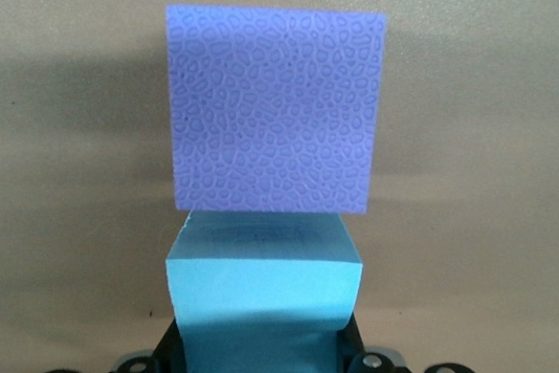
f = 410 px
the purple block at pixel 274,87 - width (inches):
2.2
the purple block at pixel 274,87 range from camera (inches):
4.3
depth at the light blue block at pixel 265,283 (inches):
5.0
